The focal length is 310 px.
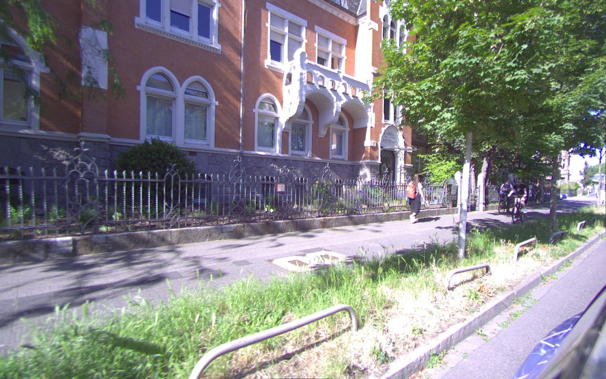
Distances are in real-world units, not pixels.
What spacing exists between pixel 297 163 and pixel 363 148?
453 centimetres

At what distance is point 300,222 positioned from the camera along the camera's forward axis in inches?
329

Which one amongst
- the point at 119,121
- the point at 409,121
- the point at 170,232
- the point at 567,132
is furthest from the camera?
the point at 119,121

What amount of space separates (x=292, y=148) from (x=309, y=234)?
8815mm

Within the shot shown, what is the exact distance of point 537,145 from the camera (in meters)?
8.89

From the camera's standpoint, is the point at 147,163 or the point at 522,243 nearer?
the point at 522,243

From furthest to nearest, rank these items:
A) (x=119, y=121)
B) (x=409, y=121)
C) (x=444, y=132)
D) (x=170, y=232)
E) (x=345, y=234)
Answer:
1. (x=119, y=121)
2. (x=345, y=234)
3. (x=409, y=121)
4. (x=170, y=232)
5. (x=444, y=132)

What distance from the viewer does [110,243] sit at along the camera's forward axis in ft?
18.1

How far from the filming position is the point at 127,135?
1095 centimetres

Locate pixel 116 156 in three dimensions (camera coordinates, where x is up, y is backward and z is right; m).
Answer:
(0.84, -9.35, -5.43)

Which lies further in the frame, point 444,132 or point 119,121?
point 119,121

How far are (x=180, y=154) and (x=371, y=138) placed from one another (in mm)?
11231

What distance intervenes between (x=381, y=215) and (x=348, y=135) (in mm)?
8690

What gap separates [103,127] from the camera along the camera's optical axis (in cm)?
996

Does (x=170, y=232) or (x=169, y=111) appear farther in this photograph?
(x=169, y=111)

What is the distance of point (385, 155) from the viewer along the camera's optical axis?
63.8ft

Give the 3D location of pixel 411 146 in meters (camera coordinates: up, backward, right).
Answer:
(2.49, -20.55, 7.39)

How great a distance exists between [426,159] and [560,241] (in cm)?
1720

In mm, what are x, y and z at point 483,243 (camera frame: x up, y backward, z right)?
(-1216, -6912, 4065)

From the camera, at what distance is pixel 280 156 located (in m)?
15.2

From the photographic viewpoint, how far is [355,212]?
10.4 metres

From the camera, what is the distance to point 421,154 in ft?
70.4

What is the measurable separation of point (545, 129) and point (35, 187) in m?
15.6
